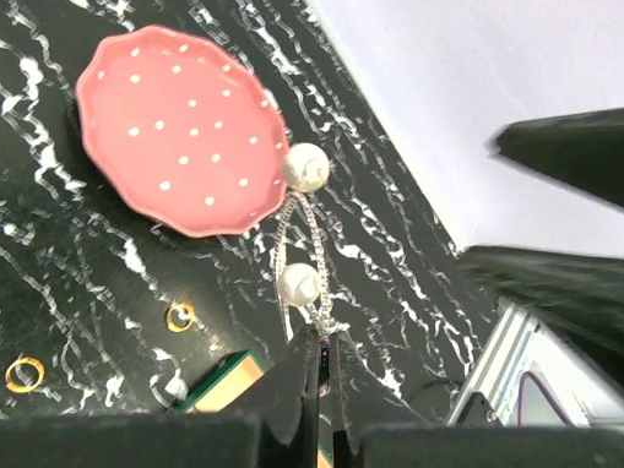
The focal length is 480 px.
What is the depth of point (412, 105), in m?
0.655
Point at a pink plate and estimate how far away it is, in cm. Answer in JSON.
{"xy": [173, 124], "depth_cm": 42.3}
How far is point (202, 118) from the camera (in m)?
0.444
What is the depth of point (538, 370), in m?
0.745
